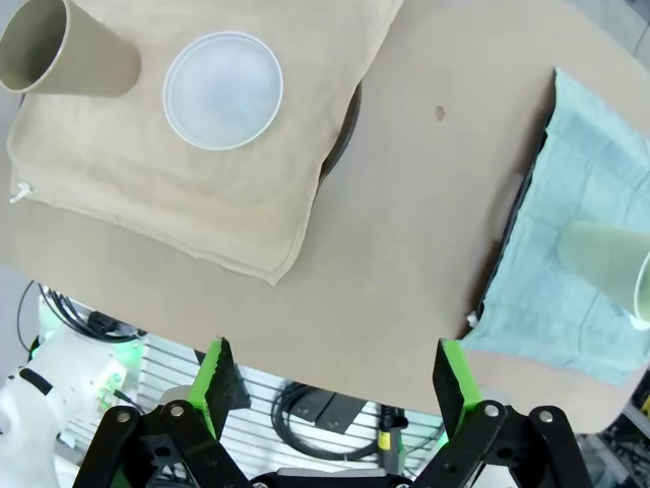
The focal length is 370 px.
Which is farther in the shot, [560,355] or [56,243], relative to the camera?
[560,355]

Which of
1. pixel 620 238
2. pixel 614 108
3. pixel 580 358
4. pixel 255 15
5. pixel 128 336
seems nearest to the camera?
pixel 620 238

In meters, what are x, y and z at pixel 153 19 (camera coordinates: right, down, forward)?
(-0.198, -0.261, 0.324)

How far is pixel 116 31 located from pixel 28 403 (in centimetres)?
48.6

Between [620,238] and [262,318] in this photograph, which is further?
[262,318]

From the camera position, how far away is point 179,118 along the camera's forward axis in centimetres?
31.1

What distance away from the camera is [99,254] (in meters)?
0.394

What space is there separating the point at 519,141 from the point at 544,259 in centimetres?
15.0

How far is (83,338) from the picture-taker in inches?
20.30

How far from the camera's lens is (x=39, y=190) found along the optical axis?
0.367 metres

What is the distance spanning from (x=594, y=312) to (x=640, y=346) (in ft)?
0.512

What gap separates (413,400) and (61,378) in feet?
1.697

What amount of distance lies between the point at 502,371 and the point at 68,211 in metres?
0.612

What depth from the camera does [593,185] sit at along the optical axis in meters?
0.390

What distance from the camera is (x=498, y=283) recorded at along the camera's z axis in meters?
0.404

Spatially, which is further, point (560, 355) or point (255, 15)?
point (560, 355)

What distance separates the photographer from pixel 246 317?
420 mm

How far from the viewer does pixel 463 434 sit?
0.285 ft

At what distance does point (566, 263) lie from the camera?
1.288 ft

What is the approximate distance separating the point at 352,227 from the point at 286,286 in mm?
100

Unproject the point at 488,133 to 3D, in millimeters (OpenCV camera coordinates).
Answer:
(180, -134, 379)

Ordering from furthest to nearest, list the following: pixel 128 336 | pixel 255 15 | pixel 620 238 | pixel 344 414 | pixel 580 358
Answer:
pixel 344 414
pixel 128 336
pixel 580 358
pixel 255 15
pixel 620 238

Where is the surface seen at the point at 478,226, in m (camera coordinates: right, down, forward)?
(0.173, -0.030, 0.404)
